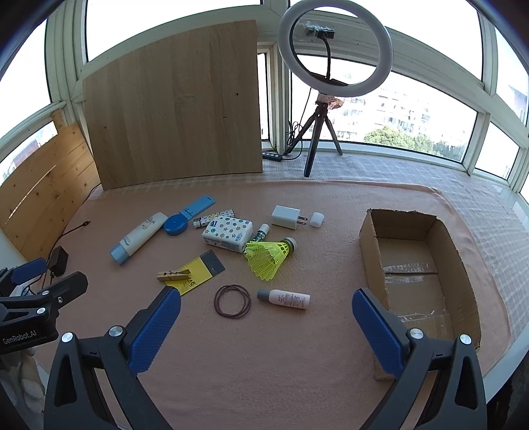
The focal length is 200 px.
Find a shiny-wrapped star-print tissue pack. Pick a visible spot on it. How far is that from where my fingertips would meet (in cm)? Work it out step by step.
Where the fingertips would meet: at (267, 285), depth ≈ 12.9 cm
Shiny-wrapped star-print tissue pack: at (228, 233), depth ≈ 33.4 cm
Forward = object depth − fingertip depth = 33.4 − 12.9 = 20.5 cm
Right of the fingertips ≈ -6.3 cm
Down from the fingertips ≈ -2.9 cm
Distance = √(forward² + right² + down²) = √(20.5² + (-6.3)² + (-2.9)²) = 21.6 cm
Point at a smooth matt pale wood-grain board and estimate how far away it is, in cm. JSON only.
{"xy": [175, 108], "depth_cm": 41.1}
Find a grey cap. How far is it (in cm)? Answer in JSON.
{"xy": [264, 295], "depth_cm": 27.2}
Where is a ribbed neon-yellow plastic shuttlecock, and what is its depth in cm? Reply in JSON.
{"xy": [267, 256], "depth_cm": 28.1}
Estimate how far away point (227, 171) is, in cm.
51.9
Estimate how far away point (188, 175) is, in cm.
52.4
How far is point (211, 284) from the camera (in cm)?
30.1
